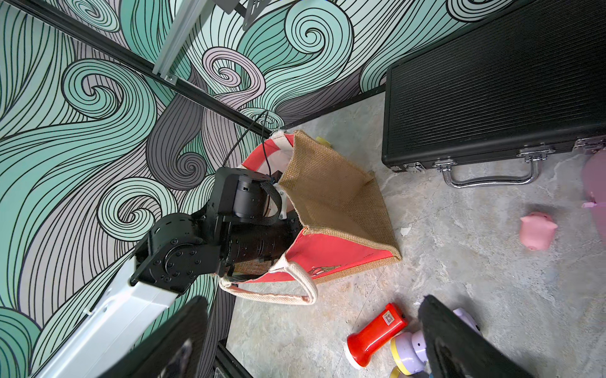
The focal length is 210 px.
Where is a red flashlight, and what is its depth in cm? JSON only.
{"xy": [365, 341], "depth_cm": 37.0}
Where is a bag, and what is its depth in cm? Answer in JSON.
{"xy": [344, 243], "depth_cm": 31.6}
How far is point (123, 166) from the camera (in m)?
0.58
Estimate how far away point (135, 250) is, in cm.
25.4
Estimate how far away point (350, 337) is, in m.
0.38
